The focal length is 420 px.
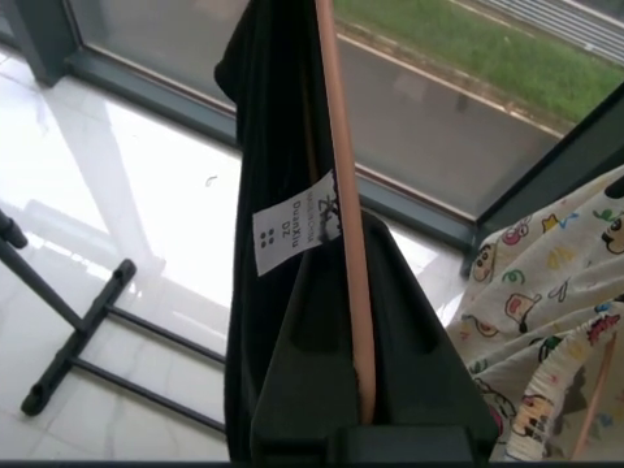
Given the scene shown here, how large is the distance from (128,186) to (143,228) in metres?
0.16

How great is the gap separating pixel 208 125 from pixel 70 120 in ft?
1.51

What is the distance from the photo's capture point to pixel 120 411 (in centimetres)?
103.0

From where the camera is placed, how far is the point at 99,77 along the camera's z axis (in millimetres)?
1454

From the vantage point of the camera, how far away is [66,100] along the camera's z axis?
1444mm

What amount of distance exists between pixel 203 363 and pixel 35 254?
1.857 ft

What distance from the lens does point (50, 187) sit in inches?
50.22

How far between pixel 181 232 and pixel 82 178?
359mm

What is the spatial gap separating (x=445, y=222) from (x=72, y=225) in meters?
1.20

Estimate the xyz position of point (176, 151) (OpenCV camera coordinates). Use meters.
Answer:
(-0.467, -0.284, 1.446)

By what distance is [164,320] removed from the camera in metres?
1.16

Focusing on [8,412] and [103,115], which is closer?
[8,412]

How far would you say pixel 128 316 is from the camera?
1.13m

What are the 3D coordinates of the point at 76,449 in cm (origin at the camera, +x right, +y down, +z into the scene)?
(-54.9, 50.2, 96.7)

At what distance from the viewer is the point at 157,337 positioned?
3.732ft

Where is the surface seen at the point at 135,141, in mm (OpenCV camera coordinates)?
(-601, -318, 1431)

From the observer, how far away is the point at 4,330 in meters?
1.06

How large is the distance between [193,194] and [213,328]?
45.6 centimetres

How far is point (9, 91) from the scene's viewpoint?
1.41 m

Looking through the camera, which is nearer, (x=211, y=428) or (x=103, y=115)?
(x=211, y=428)
